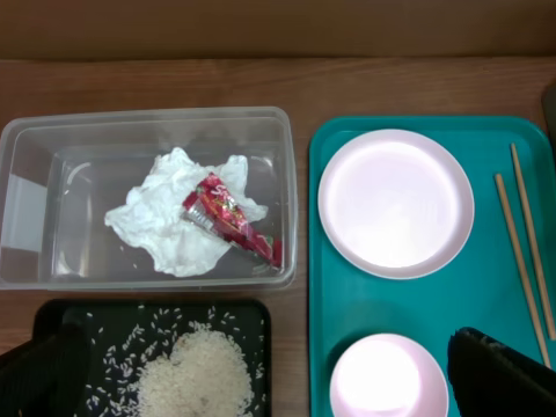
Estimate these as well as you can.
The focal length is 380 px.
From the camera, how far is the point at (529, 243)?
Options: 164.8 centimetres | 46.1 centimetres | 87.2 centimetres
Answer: 46.1 centimetres
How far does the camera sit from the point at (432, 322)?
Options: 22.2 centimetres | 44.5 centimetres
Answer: 44.5 centimetres
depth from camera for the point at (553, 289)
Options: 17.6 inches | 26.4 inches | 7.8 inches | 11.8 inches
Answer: 17.6 inches
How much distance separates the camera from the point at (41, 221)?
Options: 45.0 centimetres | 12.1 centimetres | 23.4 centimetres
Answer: 45.0 centimetres
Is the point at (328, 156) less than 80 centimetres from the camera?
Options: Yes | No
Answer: Yes
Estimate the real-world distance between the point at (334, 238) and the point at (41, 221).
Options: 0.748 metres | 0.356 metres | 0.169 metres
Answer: 0.356 metres
